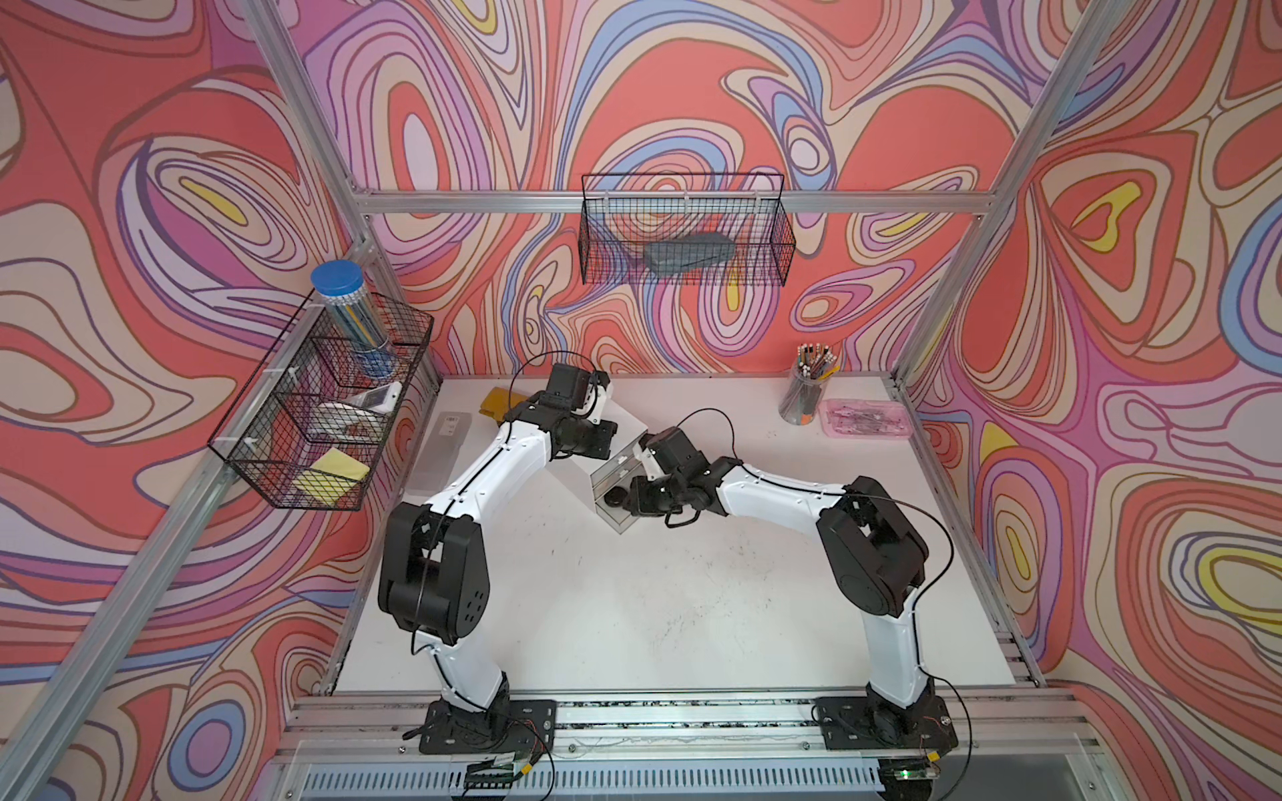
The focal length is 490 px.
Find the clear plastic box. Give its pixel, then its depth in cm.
(451, 428), 109.0 cm
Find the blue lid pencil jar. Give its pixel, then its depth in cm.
(342, 285), 71.1 cm
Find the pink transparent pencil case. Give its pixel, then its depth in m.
(844, 419), 1.132 m
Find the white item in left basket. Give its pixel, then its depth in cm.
(383, 399), 74.3 cm
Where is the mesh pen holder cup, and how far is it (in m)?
(800, 398), 1.088 m
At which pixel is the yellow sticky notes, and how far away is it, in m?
(334, 474), 0.639 m
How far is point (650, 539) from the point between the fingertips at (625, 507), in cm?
9.0
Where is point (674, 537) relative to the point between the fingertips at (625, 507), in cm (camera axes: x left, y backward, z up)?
-9.4, -3.0, -6.4
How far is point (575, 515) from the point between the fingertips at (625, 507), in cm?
12.2
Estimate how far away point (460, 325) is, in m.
1.145
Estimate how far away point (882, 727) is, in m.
0.669
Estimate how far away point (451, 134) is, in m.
0.840
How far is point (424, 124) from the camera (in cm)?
82.8
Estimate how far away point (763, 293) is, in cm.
109.6
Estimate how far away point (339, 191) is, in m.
0.868
